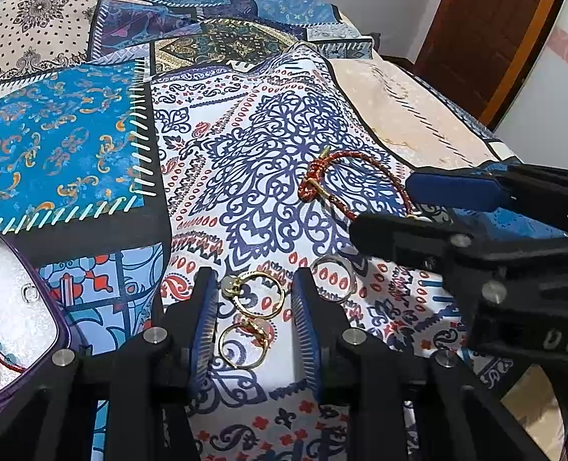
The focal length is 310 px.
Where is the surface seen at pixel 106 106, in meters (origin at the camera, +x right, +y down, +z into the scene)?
(-0.147, -0.101, 0.213)

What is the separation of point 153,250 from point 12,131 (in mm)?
176

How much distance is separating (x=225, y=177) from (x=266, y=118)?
0.051 m

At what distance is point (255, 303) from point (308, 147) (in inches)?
3.66

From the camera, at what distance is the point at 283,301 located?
12.5 cm

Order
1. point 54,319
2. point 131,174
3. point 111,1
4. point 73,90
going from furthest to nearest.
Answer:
1. point 111,1
2. point 73,90
3. point 131,174
4. point 54,319

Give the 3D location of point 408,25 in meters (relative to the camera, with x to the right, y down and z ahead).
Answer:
(0.904, -1.378, 1.680)

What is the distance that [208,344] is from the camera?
0.093 metres

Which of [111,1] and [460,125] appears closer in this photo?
[460,125]

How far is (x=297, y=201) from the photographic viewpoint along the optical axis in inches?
5.83

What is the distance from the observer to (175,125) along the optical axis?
22.0 cm

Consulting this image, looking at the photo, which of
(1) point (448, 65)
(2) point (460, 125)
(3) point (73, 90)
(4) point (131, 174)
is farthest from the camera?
(1) point (448, 65)

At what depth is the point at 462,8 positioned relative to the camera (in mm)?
1342

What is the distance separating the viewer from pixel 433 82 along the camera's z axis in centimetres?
178.6

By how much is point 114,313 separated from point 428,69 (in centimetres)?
230.2

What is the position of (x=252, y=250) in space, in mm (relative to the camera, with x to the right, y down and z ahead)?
(-13, 9, 132)

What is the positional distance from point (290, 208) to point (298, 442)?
101 millimetres

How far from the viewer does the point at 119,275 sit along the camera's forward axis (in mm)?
150

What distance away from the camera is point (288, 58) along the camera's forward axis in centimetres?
24.1

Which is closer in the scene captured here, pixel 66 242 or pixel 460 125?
pixel 66 242

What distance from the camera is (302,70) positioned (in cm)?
22.4

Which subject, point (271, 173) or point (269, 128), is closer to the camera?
point (271, 173)

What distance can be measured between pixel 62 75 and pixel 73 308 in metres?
0.278
